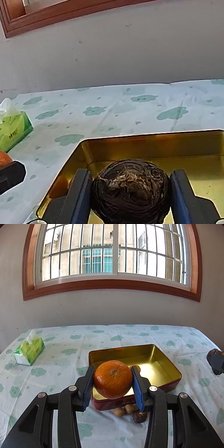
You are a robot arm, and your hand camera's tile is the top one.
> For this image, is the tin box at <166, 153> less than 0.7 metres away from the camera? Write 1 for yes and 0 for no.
1
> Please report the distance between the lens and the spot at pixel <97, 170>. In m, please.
0.433
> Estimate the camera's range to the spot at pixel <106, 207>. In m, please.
0.109
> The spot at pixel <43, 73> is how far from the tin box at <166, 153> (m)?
0.775
